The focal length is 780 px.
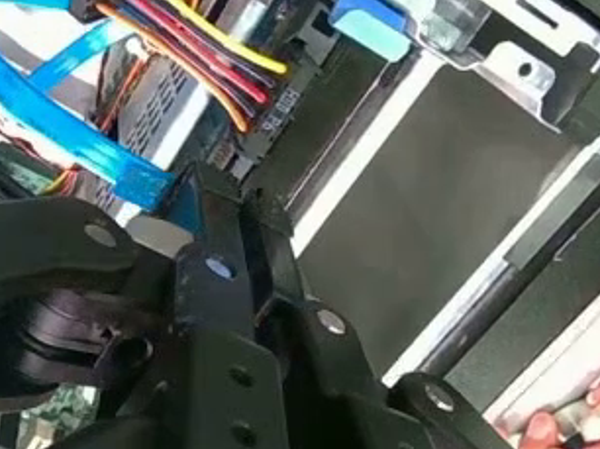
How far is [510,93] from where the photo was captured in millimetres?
196

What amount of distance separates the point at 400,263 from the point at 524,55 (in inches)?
3.43

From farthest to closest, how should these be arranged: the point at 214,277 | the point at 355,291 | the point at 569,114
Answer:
the point at 355,291
the point at 569,114
the point at 214,277

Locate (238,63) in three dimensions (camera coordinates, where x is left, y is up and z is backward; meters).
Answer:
(0.014, 0.034, -0.169)

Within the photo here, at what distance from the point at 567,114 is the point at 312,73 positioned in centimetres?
5.6

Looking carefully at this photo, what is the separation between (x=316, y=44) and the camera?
17.5 cm

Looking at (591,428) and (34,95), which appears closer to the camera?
(34,95)

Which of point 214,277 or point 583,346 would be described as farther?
point 583,346

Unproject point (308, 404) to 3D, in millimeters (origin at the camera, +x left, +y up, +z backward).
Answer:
(-1, -26, -113)

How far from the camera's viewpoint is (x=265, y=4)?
0.175m

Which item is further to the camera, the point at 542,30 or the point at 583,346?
the point at 583,346

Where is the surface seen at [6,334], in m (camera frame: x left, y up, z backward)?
(0.041, -0.015, -0.104)

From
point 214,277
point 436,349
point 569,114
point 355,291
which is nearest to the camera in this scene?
point 214,277

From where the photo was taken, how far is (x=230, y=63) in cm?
16.9

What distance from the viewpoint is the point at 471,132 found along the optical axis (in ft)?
0.836

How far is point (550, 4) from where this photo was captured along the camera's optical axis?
6.52 inches

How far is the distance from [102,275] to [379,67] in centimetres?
9.7

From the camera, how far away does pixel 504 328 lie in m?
0.198

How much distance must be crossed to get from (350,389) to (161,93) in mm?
129

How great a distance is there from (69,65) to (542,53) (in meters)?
0.145

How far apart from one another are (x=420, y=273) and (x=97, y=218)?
13.7 cm

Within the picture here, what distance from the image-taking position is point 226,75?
6.66 inches

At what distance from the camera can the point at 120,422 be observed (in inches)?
3.39
